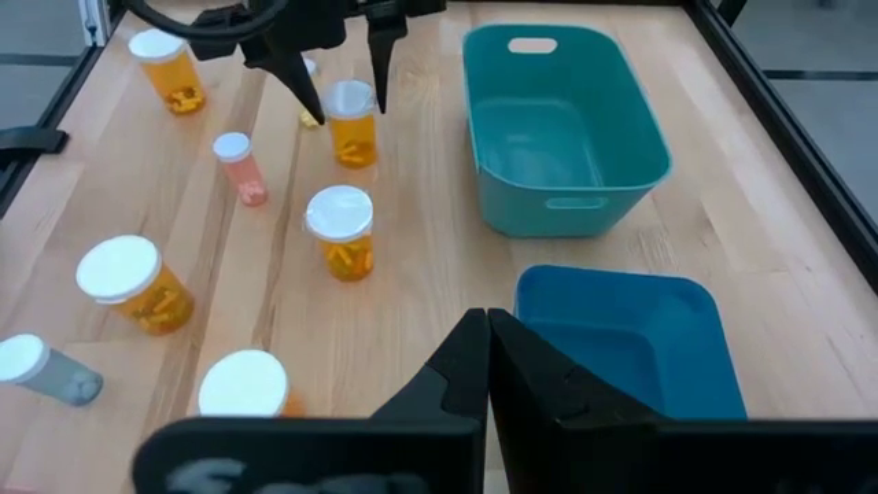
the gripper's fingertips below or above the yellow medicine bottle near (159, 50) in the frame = Below.
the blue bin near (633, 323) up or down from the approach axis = Down.
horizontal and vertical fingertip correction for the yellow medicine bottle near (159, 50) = Left: 26 cm, then up: 8 cm.
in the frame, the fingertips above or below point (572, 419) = Above.
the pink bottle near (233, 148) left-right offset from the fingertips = Left: 17 cm.
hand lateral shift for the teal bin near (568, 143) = Right: 12 cm.
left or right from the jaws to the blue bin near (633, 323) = Right.
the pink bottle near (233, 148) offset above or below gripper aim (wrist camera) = Up: 1 cm.
